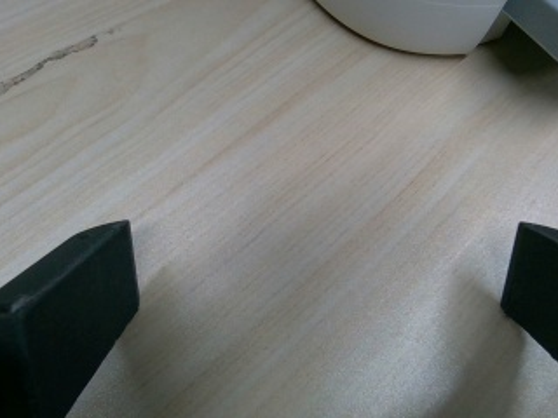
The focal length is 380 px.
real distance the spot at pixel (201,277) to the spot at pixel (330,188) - 45 mm
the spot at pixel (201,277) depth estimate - 100 mm
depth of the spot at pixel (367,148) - 118 mm
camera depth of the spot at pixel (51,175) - 114 mm
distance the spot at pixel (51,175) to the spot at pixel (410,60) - 126 mm
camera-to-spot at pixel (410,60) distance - 136 mm
